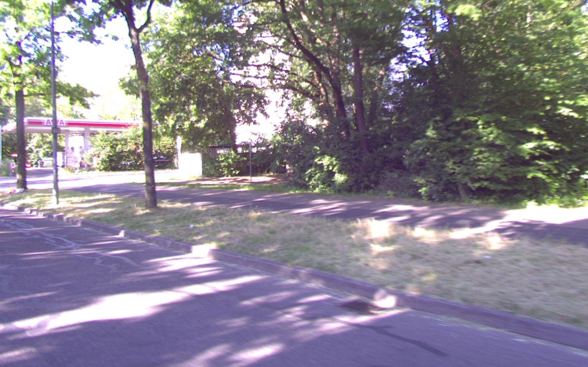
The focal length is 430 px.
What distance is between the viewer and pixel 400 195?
45.4 feet

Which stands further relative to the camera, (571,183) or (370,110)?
(370,110)

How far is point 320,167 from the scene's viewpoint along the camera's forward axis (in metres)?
17.1

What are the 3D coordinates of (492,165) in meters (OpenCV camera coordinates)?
(5.05, -0.42, 10.66)

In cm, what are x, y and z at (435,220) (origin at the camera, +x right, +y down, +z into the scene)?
(287, 73, 867)

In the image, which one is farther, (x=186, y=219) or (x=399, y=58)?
(x=399, y=58)

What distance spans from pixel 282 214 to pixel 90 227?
15.4 feet

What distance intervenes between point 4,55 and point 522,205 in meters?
20.2

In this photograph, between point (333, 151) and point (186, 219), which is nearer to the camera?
point (186, 219)

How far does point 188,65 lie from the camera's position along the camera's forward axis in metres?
22.4

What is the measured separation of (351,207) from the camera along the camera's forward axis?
1104 cm

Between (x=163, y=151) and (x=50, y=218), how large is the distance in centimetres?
2848

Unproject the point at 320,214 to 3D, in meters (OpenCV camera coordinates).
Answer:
(0.64, 0.71, 10.34)

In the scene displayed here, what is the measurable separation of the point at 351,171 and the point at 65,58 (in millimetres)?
17211

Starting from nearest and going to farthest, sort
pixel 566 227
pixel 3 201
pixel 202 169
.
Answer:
pixel 566 227
pixel 3 201
pixel 202 169

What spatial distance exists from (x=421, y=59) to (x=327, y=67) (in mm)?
7393

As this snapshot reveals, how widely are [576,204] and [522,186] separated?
4.42 feet

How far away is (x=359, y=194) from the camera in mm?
14729

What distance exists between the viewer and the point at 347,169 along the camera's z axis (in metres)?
15.9

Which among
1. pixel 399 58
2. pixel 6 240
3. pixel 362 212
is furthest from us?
pixel 399 58

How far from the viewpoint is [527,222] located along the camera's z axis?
309 inches

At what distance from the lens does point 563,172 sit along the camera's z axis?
490 inches

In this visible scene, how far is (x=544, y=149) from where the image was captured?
10.2m
